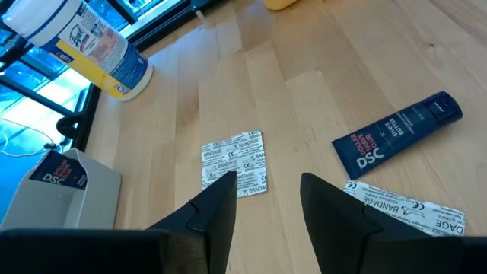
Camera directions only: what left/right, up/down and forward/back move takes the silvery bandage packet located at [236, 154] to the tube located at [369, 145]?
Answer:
right by 12.8cm, up by 1.4cm and back by 8.4cm
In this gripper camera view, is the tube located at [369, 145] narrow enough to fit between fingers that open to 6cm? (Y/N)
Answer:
Y
